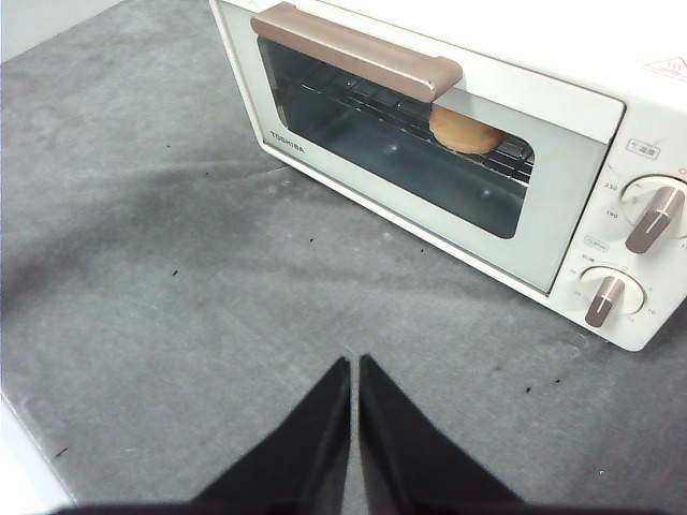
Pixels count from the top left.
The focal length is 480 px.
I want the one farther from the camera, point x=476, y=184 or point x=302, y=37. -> point x=476, y=184
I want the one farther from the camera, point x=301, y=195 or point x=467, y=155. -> point x=301, y=195
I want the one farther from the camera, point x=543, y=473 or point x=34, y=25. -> point x=34, y=25
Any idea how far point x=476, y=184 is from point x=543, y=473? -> approximately 24 cm
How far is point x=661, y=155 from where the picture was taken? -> approximately 21 cm
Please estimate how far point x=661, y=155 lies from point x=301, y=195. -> approximately 32 cm
